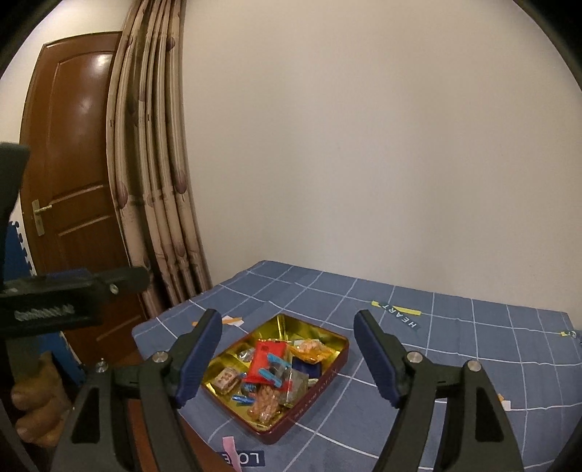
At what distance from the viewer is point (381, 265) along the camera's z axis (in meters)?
0.627

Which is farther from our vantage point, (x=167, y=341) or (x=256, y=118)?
(x=256, y=118)

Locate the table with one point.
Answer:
(494, 339)

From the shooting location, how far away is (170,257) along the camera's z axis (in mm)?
1081

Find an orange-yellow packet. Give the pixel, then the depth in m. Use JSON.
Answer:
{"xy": [311, 349], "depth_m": 0.369}

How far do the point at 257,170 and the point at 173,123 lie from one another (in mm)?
642

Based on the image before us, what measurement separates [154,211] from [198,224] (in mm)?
278

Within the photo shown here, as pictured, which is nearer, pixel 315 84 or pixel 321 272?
pixel 315 84

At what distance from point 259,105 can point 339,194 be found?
0.452 m

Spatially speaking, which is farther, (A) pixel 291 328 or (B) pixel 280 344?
(A) pixel 291 328

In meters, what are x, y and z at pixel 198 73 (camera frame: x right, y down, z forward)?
(-0.451, -0.911, 0.809)

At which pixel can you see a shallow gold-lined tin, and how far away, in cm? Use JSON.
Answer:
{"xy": [329, 377], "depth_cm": 32.8}

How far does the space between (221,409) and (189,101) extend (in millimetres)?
1305

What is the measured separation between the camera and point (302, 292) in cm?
65.0

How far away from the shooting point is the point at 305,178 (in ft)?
2.260

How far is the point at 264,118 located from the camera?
698 millimetres

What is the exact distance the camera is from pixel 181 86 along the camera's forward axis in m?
0.912

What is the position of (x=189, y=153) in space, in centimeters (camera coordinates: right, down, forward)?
(-52.0, -52.4, 103.8)

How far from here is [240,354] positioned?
0.397 meters

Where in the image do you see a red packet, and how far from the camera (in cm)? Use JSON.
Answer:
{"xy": [262, 358], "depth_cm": 37.1}

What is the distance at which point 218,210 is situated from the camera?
1.020 metres
